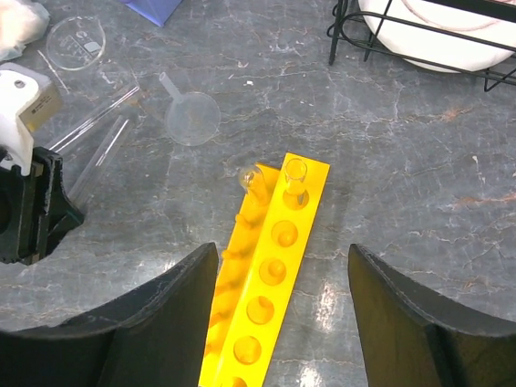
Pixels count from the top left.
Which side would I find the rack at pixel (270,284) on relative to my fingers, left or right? left
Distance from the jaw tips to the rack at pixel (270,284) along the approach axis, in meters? 0.05 m
